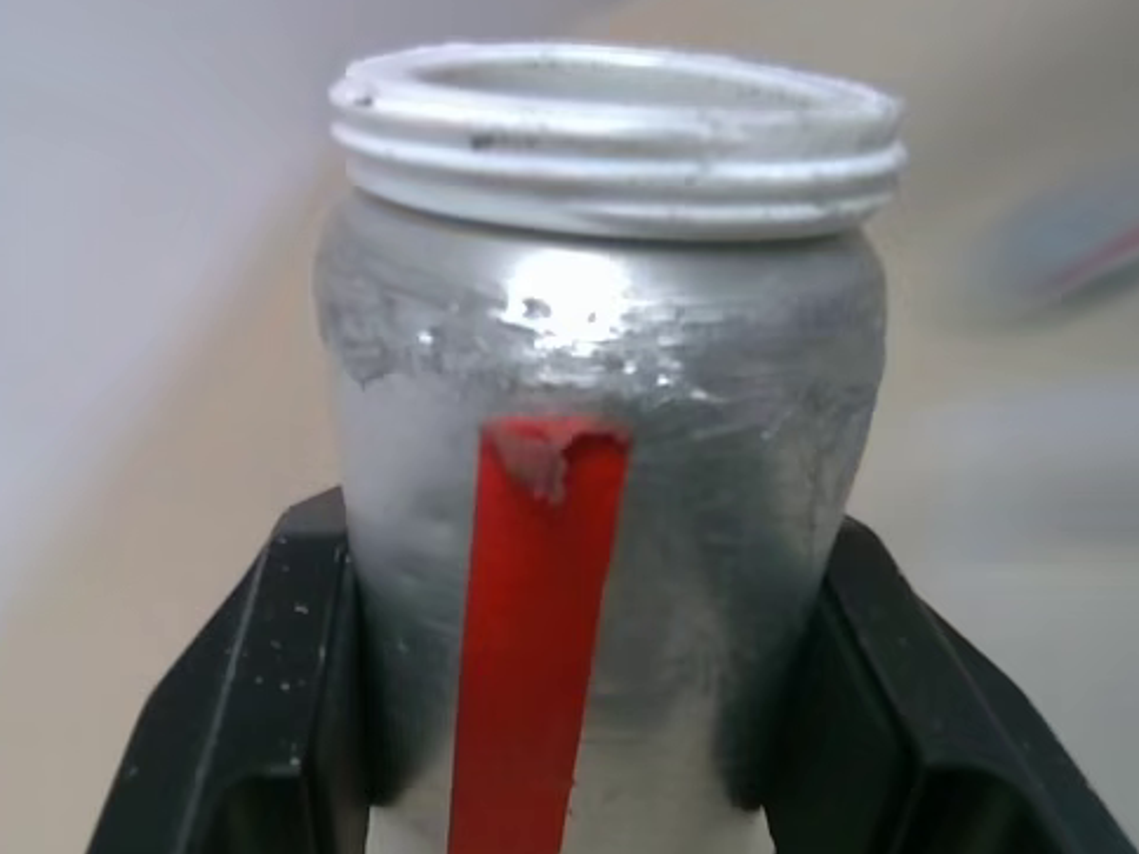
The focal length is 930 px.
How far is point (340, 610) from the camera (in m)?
0.069
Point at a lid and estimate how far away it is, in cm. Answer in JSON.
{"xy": [570, 137], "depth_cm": 5.5}
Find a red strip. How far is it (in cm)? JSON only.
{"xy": [549, 471], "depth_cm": 5.7}
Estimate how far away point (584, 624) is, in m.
0.062
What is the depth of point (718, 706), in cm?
6.8
